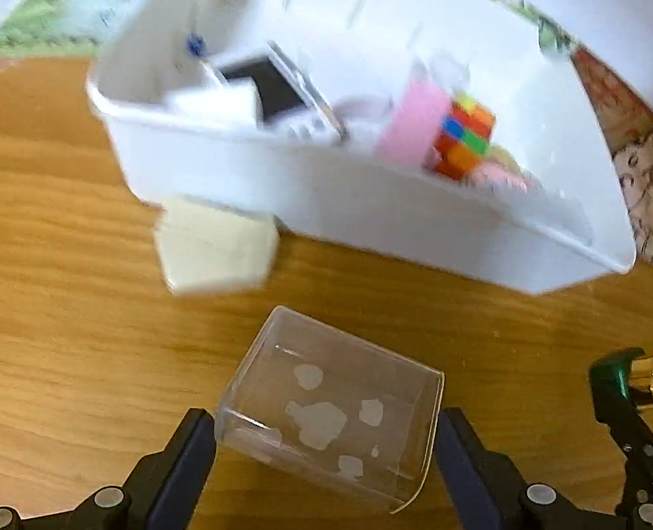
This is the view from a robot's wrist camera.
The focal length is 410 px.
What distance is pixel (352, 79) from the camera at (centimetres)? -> Depth: 30 centimetres.
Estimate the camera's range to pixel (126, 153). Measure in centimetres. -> About 16 centimetres from the camera.
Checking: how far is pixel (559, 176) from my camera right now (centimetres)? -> Roughly 29 centimetres from the viewpoint.
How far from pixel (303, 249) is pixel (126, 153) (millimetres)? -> Roughly 112 millimetres in a straight line.
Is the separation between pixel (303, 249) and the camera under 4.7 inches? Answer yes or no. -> No
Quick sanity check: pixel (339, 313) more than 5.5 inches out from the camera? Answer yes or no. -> Yes
